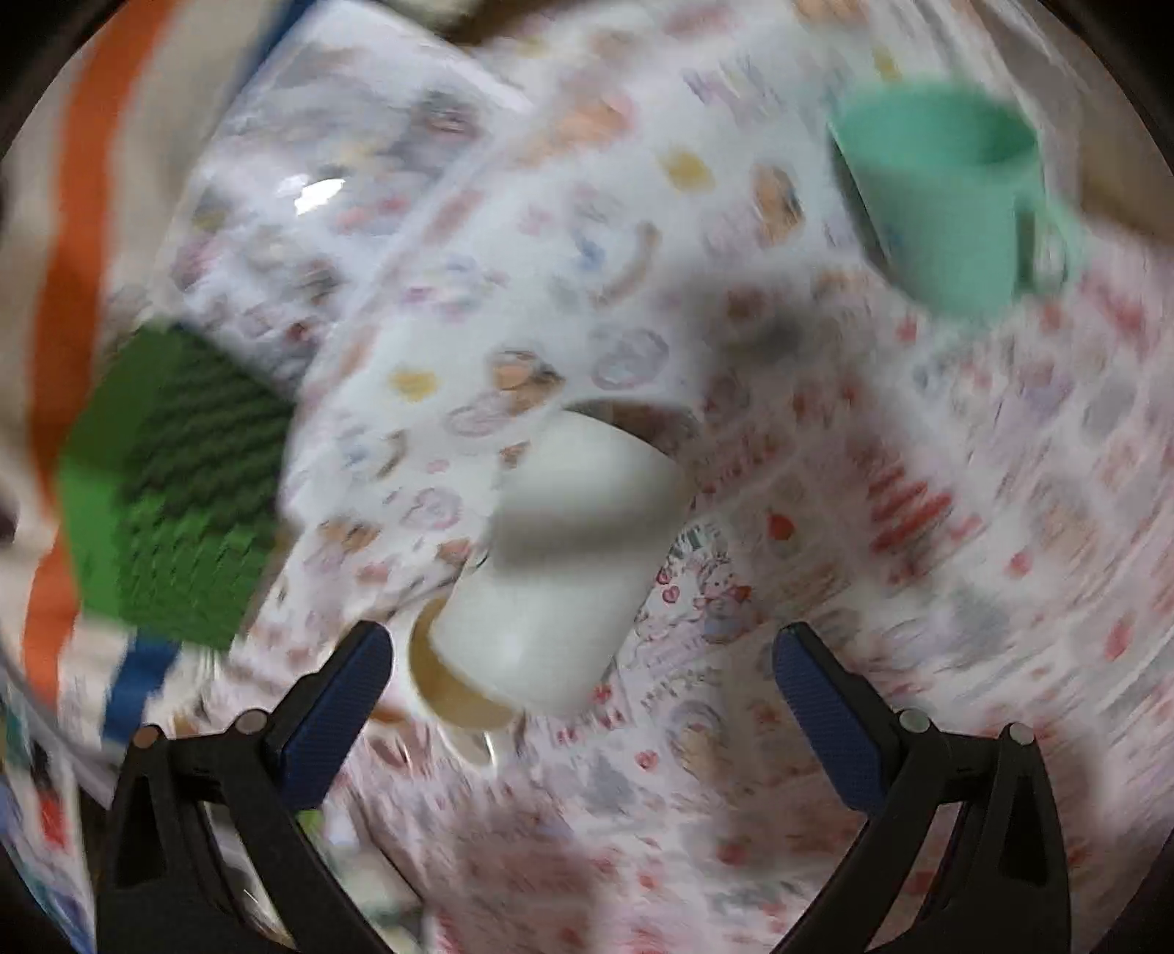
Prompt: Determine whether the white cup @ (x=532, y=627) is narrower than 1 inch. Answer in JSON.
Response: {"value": false}

